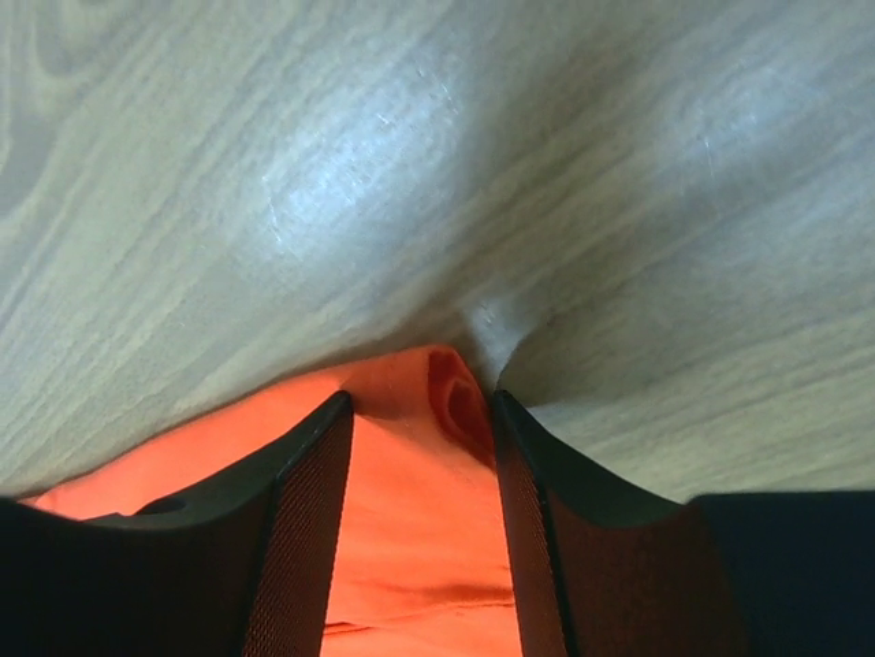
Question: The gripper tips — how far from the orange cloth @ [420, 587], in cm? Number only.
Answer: 9.1

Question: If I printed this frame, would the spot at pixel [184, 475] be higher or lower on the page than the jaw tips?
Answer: lower

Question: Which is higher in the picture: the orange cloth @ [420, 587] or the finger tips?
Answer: the finger tips

